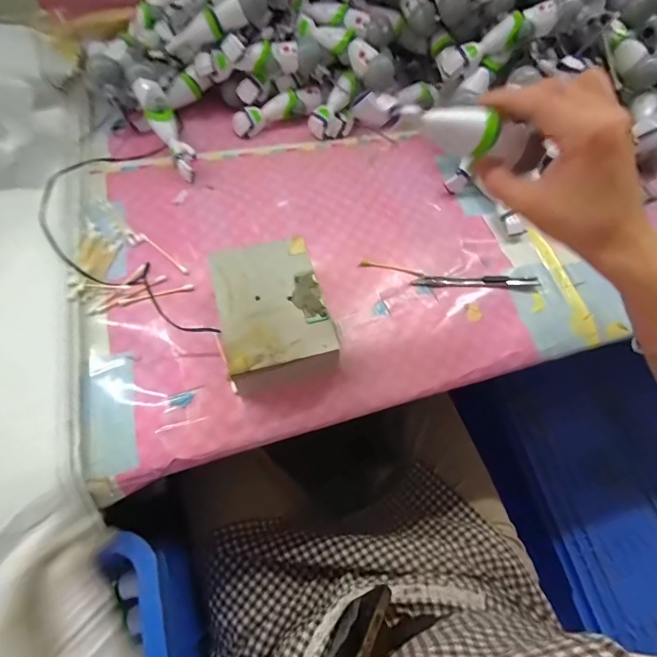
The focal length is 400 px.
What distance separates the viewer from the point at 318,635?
0.38 meters

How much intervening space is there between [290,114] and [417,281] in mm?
287

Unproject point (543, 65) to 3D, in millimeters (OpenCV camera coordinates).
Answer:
(255, -312, 471)

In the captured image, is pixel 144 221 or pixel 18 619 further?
pixel 144 221

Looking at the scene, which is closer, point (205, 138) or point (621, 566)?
point (205, 138)

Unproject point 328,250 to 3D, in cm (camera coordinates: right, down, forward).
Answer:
(0.0, -8.7, 43.9)

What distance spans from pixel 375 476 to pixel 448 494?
17.3 centimetres

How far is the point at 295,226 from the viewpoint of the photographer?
0.45 metres

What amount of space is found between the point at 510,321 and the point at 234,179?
0.35m

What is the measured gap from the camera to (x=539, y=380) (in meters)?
0.80

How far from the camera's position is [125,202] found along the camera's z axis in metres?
0.45

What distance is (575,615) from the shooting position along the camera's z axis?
638mm

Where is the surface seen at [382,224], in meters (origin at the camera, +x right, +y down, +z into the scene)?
(0.064, -0.122, 0.465)

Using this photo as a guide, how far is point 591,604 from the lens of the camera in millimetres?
645

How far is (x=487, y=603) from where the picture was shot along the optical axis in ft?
1.30

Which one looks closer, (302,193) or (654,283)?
(654,283)

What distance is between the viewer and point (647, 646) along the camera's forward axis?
0.62 metres

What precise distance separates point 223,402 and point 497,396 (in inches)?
23.95

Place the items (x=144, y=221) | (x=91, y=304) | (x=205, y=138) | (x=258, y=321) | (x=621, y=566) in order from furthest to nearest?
(x=621, y=566) → (x=205, y=138) → (x=144, y=221) → (x=91, y=304) → (x=258, y=321)

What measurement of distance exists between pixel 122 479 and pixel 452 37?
2.057 ft

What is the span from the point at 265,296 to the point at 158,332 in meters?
0.12

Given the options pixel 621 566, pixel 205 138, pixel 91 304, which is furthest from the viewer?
pixel 621 566

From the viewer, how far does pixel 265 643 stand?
1.409 ft
